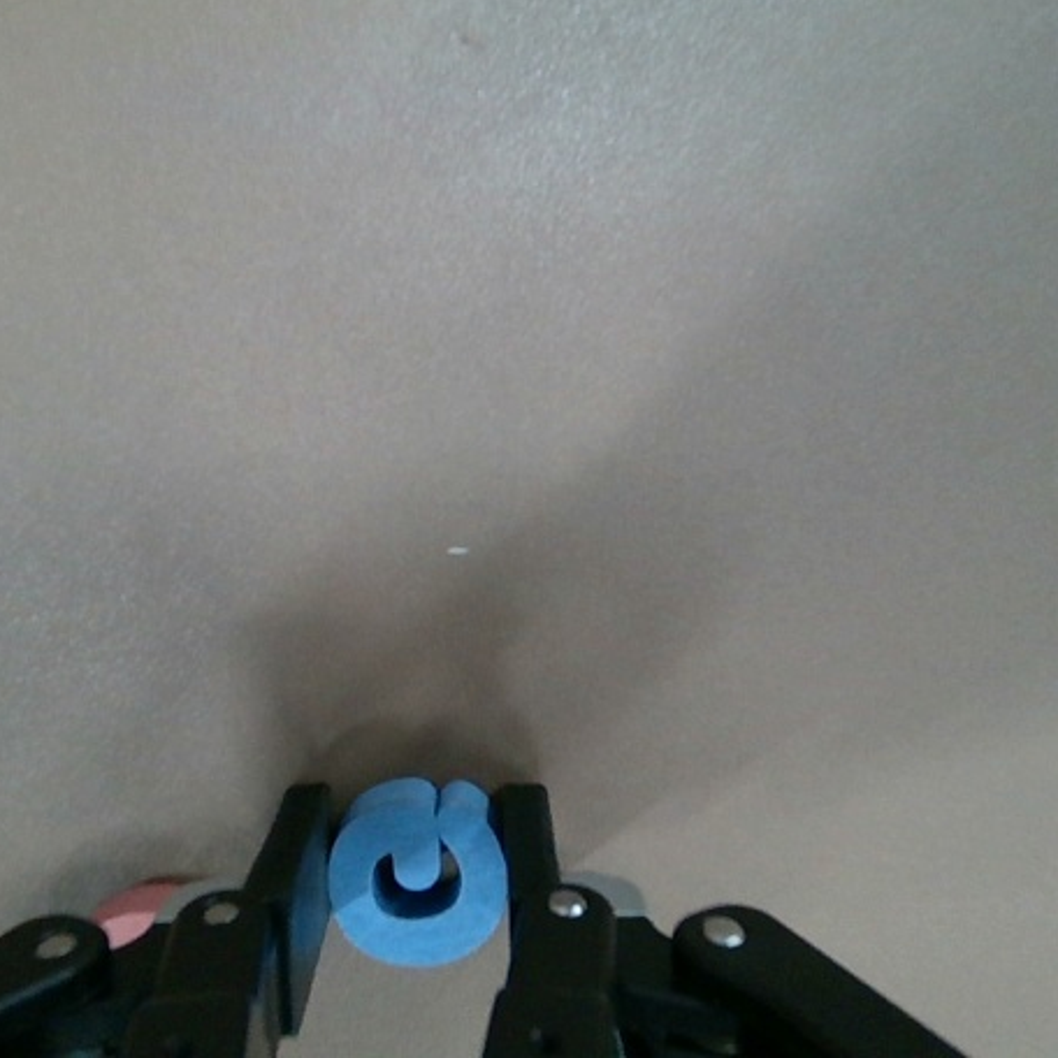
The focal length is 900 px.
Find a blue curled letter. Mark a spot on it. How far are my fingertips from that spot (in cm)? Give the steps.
Where the fingertips would meet: pixel (414, 831), depth ≈ 16.4 cm
Blue curled letter: pixel (414, 908), depth ≈ 14.7 cm
Ahead = object depth − fingertip depth = 14.7 − 16.4 = -1.7 cm
Right of the fingertips ≈ 0.1 cm
Down from the fingertips ≈ 0.7 cm
Straight-line distance = √(ahead² + right² + down²) = √((-1.7)² + 0.1² + 0.7²) = 1.8 cm
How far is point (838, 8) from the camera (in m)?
0.138
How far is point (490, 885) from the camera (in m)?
0.144
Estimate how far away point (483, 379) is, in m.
0.146
